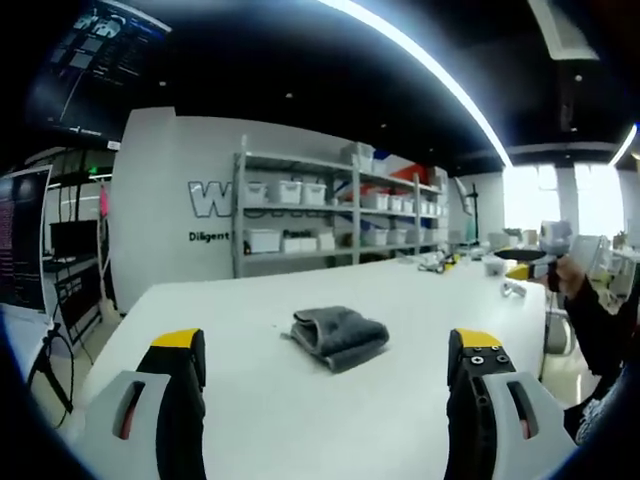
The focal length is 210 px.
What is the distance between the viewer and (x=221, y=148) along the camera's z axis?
2416 millimetres

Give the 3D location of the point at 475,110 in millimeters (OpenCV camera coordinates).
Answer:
(2031, -1719, 1885)

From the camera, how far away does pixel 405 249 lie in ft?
14.039

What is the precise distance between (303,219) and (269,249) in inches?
33.14

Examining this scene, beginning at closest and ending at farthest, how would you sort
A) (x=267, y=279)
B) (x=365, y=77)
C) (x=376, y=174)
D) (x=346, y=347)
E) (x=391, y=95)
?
1. (x=346, y=347)
2. (x=267, y=279)
3. (x=365, y=77)
4. (x=391, y=95)
5. (x=376, y=174)

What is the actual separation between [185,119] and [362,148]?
2590mm

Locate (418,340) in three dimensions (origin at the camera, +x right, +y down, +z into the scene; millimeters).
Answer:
(226, 241, 427)

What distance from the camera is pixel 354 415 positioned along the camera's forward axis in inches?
8.81

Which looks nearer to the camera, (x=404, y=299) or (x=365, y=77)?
(x=404, y=299)

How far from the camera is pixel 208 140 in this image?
7.528 ft

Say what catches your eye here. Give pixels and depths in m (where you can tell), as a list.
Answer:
- white table [251,420]
- grey towel [338,336]: 0.380 m

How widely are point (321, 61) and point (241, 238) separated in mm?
2101

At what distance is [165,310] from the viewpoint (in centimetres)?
53.5

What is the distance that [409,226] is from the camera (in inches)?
171.48

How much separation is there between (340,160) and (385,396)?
3417mm

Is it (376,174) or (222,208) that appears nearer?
(222,208)

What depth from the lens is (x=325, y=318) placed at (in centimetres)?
41.0

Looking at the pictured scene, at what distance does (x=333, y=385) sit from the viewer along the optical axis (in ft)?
0.980
